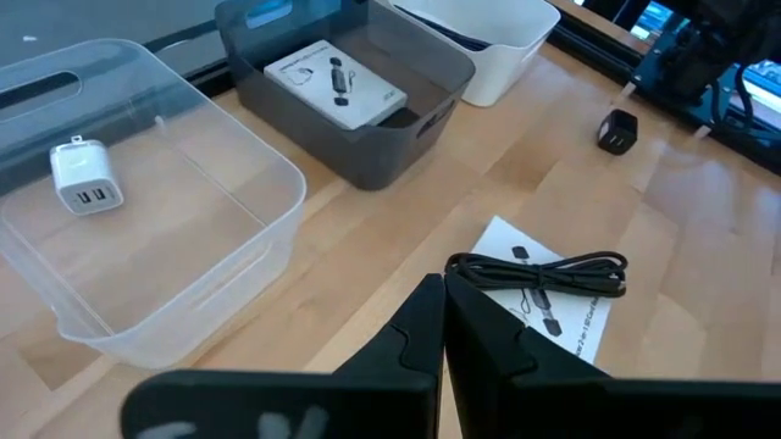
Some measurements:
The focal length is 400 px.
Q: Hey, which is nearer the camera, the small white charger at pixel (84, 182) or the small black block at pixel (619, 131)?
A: The small white charger.
